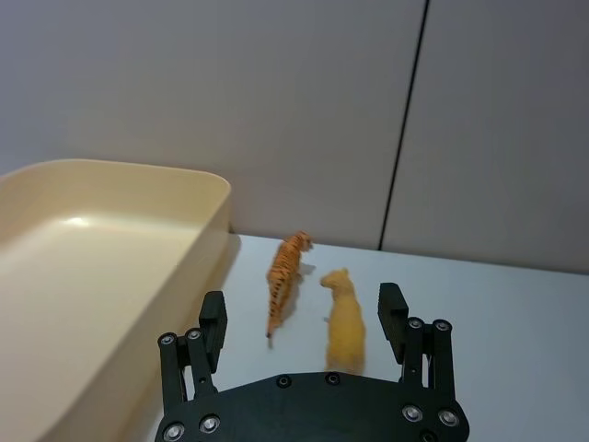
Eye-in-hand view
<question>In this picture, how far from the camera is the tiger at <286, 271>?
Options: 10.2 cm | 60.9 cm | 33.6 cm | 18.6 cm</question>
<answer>33.6 cm</answer>
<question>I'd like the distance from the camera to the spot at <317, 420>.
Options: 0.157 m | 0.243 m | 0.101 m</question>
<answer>0.101 m</answer>
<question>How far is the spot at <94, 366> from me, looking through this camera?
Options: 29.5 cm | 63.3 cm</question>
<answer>29.5 cm</answer>
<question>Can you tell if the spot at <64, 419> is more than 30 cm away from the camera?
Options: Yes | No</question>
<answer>No</answer>
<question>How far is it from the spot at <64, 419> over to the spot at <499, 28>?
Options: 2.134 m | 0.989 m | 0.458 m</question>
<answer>0.458 m</answer>
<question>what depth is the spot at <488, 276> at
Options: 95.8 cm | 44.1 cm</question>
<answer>44.1 cm</answer>
